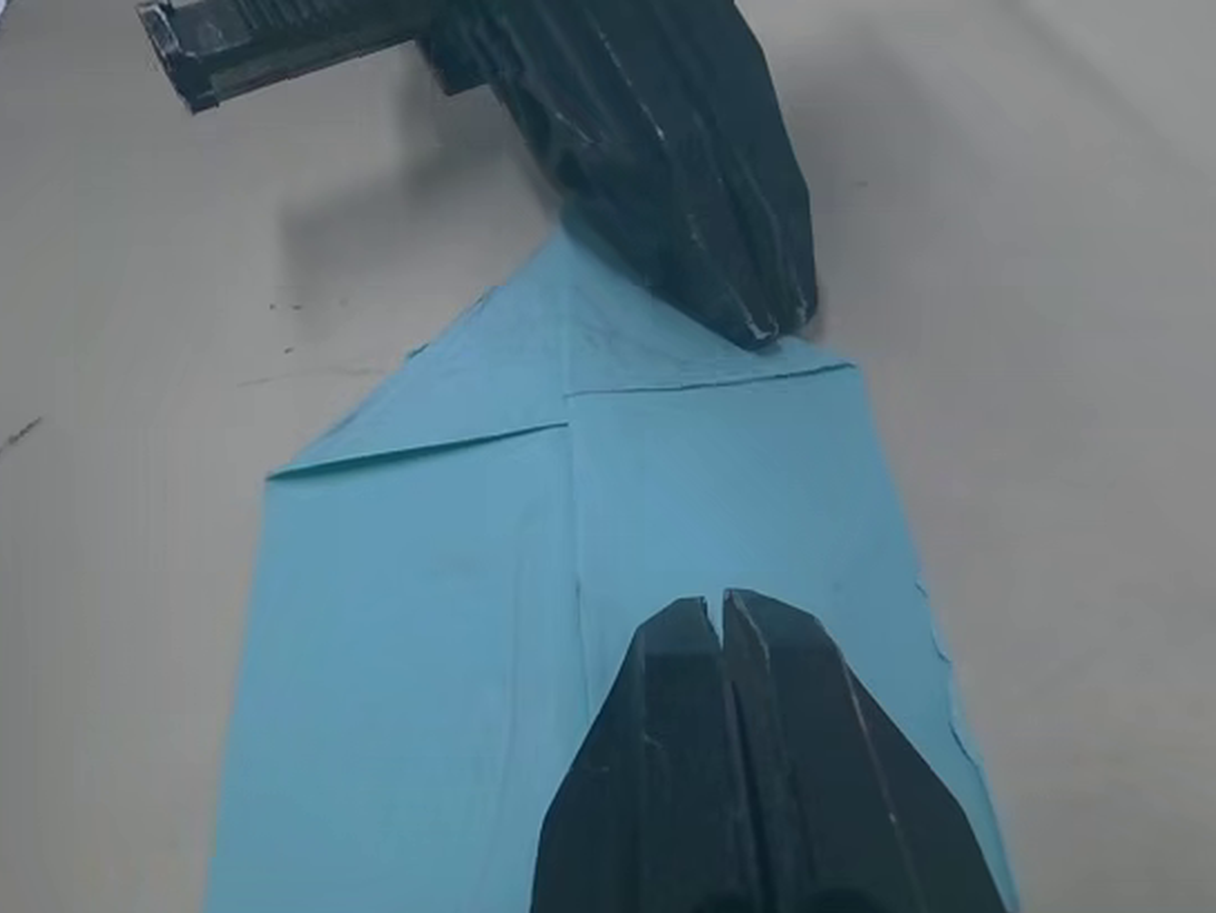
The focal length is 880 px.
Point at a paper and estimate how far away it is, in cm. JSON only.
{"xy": [578, 463], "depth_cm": 12.5}
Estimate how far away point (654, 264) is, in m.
0.14
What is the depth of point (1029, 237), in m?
0.14
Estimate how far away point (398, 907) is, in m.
0.10
